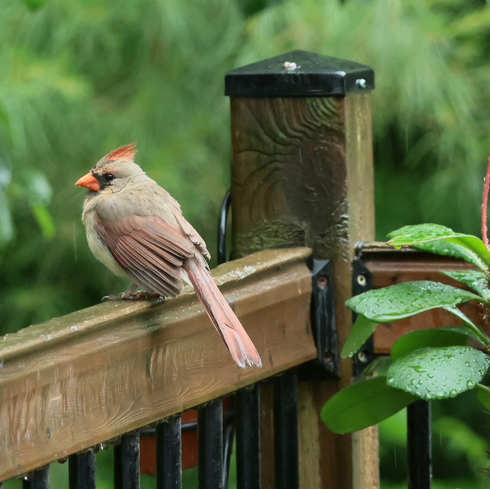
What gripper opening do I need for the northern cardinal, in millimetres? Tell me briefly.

Looks like 88 mm.

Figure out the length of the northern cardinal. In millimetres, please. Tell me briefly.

close to 209 mm

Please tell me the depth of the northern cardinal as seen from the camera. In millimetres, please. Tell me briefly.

Around 972 mm.

